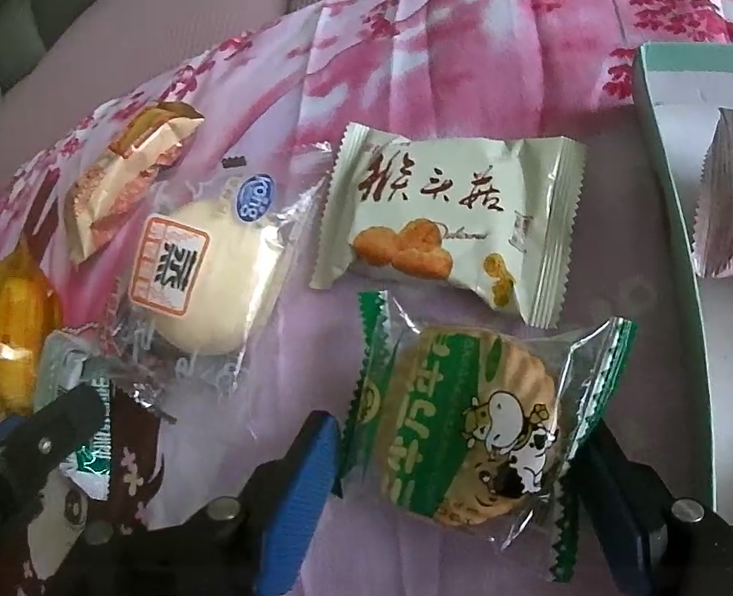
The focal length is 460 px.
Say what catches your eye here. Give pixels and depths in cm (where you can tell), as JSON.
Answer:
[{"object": "clear-wrapped white bun", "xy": [213, 288]}, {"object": "cartoon-print cloth", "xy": [479, 21], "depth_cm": 18.8}, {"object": "teal-rimmed tray", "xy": [673, 221], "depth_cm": 10.3}, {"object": "green-striped cookie packet", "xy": [470, 435], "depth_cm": 9.0}, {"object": "cream packet", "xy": [450, 221], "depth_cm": 13.3}]

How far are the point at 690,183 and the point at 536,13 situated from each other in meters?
0.118

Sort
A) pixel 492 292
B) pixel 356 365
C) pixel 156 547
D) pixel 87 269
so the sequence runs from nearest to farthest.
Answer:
pixel 156 547 < pixel 492 292 < pixel 356 365 < pixel 87 269

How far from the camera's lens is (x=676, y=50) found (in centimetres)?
11.5

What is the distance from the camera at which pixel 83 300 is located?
0.738ft

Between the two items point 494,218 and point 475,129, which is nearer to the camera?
point 494,218

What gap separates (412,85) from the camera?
0.608 feet

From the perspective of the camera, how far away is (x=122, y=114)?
11.72 inches

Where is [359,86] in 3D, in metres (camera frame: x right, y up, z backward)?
(-0.007, 0.098, -0.198)

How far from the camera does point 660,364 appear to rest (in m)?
0.109

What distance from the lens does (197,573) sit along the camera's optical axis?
6.2 centimetres

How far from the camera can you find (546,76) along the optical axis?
16.0cm

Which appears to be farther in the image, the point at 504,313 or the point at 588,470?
the point at 504,313

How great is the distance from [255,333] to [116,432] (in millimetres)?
89

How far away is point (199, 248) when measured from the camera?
0.479ft

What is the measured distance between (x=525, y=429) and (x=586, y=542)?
5.0 centimetres

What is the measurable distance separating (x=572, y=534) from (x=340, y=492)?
0.069m

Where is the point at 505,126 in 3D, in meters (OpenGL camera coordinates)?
(0.051, 0.065, -0.158)
